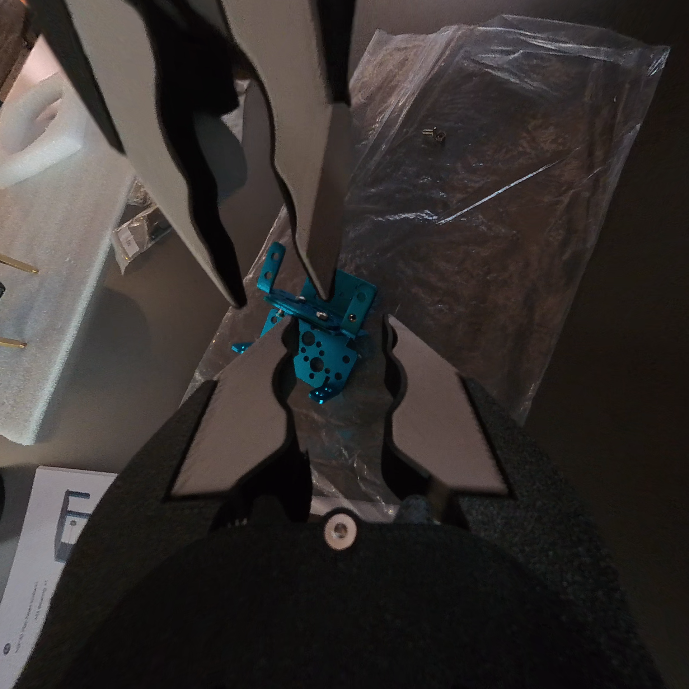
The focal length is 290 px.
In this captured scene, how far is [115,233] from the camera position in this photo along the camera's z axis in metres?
0.240

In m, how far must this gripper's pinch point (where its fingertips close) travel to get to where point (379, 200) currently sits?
0.080

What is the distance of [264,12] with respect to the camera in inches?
2.93

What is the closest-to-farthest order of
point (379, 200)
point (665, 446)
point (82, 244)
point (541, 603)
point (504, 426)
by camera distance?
point (541, 603) < point (504, 426) < point (665, 446) < point (379, 200) < point (82, 244)

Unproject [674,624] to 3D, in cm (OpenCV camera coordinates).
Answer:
(11.4, 9.7, 10.0)

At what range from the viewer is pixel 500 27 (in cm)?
17.9

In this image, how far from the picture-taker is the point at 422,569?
4.7cm

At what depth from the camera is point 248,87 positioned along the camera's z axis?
0.781 feet

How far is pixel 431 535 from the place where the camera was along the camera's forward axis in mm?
51

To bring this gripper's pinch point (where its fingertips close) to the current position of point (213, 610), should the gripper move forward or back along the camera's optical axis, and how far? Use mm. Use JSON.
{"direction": "back", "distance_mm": 110}

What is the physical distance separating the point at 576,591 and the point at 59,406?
302mm

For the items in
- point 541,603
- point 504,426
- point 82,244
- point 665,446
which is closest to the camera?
point 541,603

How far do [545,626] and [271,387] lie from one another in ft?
0.246

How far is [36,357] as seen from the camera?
23.0 centimetres

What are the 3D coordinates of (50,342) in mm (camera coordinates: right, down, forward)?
(-233, -2, 229)

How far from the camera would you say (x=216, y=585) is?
0.045 meters

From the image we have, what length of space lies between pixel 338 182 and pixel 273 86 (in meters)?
0.030

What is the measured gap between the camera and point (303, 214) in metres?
0.098

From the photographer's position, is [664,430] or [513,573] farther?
[664,430]

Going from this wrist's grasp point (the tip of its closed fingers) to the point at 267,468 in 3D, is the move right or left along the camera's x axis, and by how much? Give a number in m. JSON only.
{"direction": "left", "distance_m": 0.018}

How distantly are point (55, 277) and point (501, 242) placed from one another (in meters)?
0.344

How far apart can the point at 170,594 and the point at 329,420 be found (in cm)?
11.1

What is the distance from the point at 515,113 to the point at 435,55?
7.4cm

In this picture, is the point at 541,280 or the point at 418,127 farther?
the point at 418,127

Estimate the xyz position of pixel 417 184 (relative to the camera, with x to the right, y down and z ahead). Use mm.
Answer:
(43, -95, 171)

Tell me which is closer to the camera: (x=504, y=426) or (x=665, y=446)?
(x=504, y=426)

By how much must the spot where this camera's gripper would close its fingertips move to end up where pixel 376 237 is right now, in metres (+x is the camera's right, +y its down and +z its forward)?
(0.019, -0.048, 0.018)
